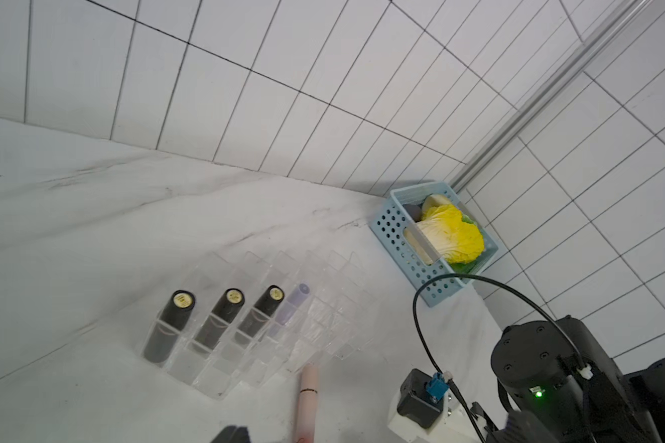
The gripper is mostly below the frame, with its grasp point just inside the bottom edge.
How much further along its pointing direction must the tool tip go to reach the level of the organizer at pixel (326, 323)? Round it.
29 cm.

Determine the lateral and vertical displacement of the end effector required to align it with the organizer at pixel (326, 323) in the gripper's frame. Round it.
Left: 4 cm, then down: 20 cm.

